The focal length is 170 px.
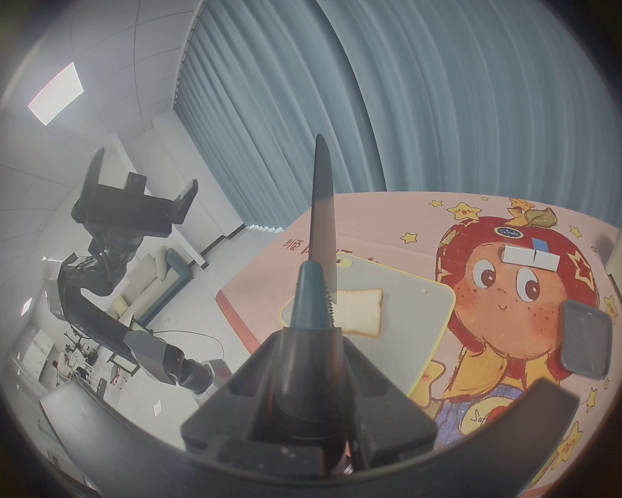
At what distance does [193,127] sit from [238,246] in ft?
7.35

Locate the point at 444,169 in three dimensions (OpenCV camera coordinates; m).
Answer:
(0.735, -0.436, 0.718)

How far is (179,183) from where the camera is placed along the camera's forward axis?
2551mm

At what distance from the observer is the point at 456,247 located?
0.26 meters

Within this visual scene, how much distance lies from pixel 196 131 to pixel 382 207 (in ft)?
10.51

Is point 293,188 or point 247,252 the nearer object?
point 293,188

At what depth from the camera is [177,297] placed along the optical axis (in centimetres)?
246.3

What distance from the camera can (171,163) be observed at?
235.1cm

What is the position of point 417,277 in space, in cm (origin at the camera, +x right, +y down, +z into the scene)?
(17.8, 4.7, 25.2)

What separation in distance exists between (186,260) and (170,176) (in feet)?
5.63

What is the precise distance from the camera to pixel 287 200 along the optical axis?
6.356ft

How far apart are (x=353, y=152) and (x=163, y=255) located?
325.8 centimetres

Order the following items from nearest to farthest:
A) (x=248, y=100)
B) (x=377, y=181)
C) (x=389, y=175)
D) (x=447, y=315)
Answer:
(x=447, y=315)
(x=389, y=175)
(x=377, y=181)
(x=248, y=100)

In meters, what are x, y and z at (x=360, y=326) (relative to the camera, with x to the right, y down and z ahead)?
(0.071, 0.112, 0.223)

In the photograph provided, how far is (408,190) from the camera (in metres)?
0.92

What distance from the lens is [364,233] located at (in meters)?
0.41

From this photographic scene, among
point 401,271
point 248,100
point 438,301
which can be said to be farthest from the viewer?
point 248,100

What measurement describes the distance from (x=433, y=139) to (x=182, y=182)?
12.062 ft

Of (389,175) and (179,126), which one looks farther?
(179,126)

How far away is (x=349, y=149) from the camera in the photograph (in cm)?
99.5

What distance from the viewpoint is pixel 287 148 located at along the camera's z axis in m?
1.36

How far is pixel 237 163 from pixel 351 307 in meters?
2.38

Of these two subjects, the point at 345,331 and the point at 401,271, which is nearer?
the point at 345,331
